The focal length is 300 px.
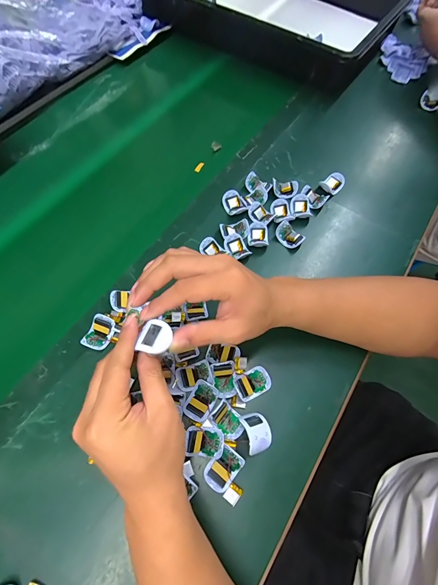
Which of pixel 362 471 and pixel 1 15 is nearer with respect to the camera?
pixel 362 471

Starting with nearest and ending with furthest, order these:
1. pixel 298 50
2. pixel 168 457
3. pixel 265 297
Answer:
1. pixel 168 457
2. pixel 265 297
3. pixel 298 50

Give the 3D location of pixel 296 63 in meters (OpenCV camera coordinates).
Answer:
(0.156, -0.460, 0.605)

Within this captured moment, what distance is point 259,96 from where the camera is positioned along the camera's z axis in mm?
727

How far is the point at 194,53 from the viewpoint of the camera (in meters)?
0.731

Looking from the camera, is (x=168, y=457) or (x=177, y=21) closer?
(x=168, y=457)

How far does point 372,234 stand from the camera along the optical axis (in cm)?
47.2

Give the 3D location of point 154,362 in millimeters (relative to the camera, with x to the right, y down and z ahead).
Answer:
(-56, 61, 262)

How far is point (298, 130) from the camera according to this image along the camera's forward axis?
0.568 meters

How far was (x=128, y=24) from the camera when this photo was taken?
689mm

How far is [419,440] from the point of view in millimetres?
455

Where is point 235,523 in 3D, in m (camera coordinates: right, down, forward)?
(0.017, 0.242, 0.316)

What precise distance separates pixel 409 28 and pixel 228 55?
0.455 metres

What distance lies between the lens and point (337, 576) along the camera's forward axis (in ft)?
1.248

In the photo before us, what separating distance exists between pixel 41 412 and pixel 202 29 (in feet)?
2.638

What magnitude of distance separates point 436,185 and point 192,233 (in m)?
0.454

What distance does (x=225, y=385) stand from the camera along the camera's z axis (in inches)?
14.17

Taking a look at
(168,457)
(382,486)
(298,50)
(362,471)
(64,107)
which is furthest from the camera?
(64,107)

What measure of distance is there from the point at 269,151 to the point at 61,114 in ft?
1.541

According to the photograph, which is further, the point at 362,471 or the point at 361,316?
the point at 362,471

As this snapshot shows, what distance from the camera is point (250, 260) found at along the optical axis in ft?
1.469

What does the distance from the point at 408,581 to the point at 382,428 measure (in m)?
0.205

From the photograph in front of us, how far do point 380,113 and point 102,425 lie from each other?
741 millimetres
